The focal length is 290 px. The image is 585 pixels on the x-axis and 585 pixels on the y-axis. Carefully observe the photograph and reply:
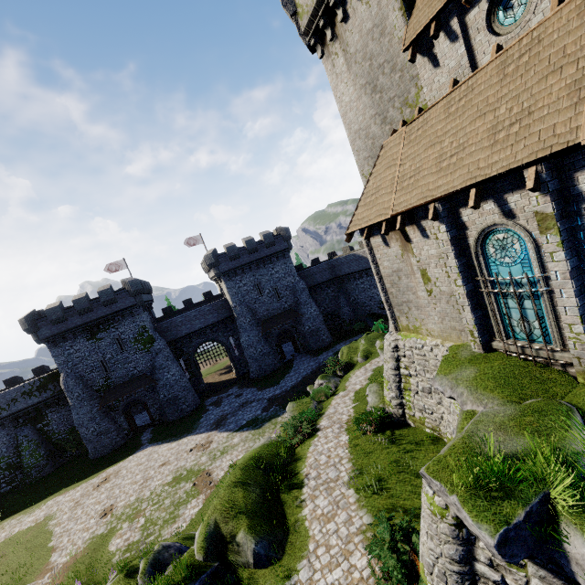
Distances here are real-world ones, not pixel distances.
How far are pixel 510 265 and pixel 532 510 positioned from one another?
6297 millimetres

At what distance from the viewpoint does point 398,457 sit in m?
12.9

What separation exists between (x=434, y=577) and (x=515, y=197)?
32.8ft

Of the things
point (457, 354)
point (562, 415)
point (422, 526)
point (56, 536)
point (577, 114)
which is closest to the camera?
point (577, 114)

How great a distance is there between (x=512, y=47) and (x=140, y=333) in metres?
37.3

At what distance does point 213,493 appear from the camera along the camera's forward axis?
19156mm

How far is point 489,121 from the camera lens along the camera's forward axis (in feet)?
26.8

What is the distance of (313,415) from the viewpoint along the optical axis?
19453 mm

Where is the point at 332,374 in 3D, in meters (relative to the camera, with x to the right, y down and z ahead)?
(3.50, 7.21, 25.77)

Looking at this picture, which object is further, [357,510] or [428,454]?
[428,454]

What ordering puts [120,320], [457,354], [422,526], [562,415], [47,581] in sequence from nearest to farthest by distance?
[562,415] → [422,526] → [457,354] → [47,581] → [120,320]

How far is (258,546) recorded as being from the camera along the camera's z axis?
35.6 ft

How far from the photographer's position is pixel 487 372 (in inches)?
366

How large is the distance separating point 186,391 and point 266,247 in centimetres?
2055

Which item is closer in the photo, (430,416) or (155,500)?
(430,416)

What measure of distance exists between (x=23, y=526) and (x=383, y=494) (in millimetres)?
30614

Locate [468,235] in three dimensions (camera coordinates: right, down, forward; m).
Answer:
(5.74, -1.86, 9.55)

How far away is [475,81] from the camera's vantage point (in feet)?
29.2

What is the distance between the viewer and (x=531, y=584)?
19.0 feet

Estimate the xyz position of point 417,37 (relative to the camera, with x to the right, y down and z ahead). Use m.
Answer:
(4.74, -9.66, 11.10)

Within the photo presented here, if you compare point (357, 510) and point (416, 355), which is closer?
point (357, 510)

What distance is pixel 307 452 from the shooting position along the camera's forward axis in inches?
621

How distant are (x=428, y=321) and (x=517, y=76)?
28.3 feet
